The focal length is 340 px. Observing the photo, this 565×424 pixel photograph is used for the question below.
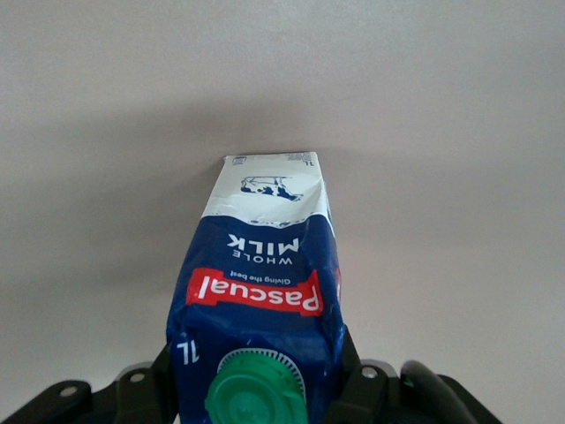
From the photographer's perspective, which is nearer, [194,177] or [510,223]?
[194,177]

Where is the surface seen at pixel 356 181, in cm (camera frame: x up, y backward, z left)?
(2.8, -30.1, -6.3)

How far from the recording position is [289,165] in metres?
0.260

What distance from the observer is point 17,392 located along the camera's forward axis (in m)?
0.373

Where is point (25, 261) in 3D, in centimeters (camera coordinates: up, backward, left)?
(-4.5, -31.2, 23.9)

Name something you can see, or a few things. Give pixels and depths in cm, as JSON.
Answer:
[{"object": "ribbed green cap", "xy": [256, 391], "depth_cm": 10.8}]

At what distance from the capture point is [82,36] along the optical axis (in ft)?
0.801

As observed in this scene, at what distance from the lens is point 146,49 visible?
9.85 inches

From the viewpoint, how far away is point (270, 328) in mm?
118

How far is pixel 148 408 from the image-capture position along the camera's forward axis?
9.0 centimetres

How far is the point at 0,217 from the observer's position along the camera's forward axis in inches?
11.56

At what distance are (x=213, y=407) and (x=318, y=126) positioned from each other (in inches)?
8.75

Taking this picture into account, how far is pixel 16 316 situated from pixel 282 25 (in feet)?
1.203

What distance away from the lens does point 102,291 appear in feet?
1.081

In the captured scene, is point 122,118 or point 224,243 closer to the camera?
point 224,243

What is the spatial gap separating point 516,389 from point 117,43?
567 millimetres

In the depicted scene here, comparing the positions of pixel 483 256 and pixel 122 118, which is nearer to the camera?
pixel 122 118

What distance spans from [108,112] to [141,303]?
0.601 ft
